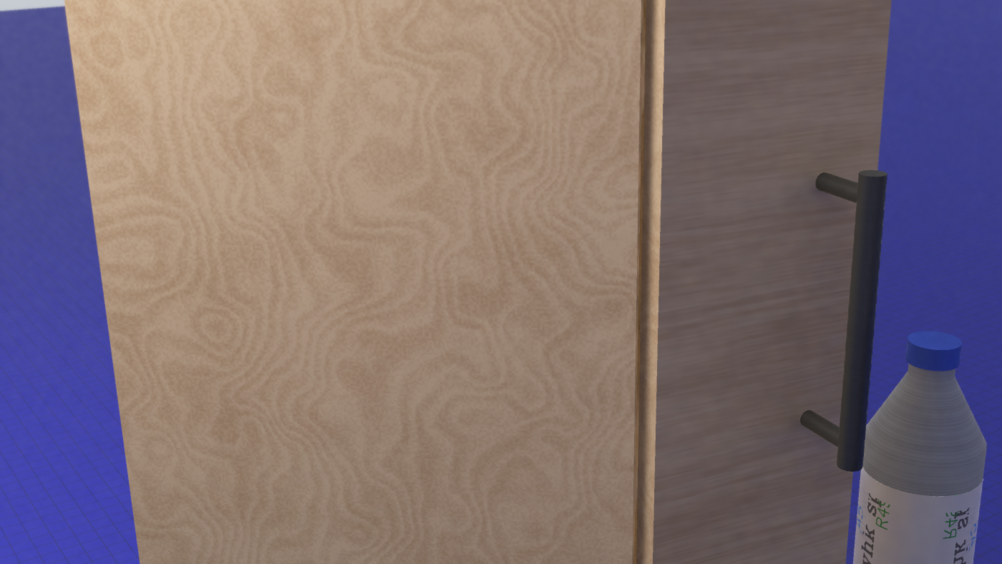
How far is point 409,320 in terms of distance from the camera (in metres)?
0.52

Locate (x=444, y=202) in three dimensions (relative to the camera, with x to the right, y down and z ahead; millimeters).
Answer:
(-23, -33, 500)

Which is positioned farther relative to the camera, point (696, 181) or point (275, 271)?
point (275, 271)

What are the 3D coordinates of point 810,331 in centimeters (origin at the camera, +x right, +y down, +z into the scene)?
(13.6, 2.2, 53.5)

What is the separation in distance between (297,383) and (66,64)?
2.95m

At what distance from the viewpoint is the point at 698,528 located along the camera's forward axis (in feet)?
1.77

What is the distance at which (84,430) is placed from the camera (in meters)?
1.09

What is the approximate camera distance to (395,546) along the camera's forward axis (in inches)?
21.94

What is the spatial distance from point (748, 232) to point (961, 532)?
0.32 metres

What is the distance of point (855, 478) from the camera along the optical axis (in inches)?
38.53

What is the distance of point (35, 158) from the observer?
2151 mm

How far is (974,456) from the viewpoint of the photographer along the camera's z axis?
27.59 inches

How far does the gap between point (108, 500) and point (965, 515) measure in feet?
2.10

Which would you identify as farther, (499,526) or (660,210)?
(499,526)

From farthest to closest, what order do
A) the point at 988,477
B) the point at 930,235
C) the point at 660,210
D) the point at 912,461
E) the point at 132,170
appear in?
the point at 930,235 > the point at 988,477 > the point at 912,461 > the point at 132,170 > the point at 660,210

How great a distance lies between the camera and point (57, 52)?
3.44 metres

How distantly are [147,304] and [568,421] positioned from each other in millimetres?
192
